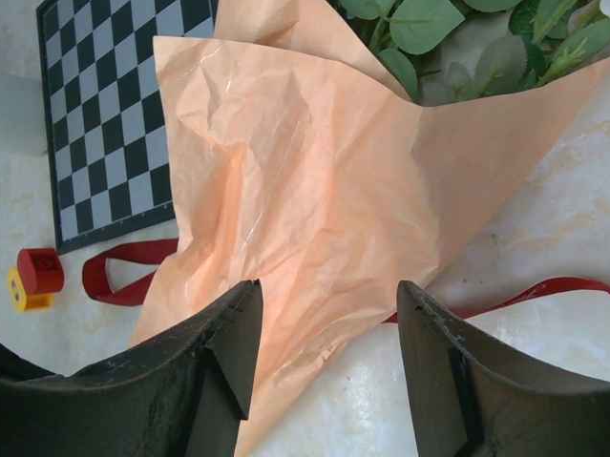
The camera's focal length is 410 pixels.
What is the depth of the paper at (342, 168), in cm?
23.0
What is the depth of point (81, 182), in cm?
45.7
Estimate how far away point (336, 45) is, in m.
0.226
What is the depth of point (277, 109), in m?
0.233
